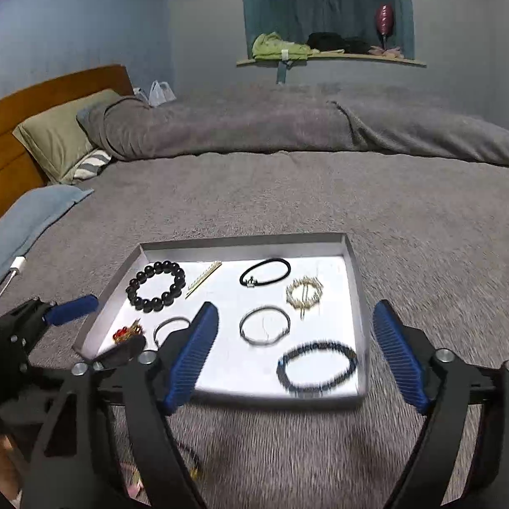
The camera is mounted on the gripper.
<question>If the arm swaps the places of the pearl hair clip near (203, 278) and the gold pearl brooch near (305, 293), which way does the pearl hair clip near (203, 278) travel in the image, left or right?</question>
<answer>Right</answer>
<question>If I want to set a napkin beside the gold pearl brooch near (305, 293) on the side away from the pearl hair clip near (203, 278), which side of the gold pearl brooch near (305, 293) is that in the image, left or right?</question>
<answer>Right</answer>
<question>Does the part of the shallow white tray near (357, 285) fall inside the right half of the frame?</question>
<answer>Yes</answer>
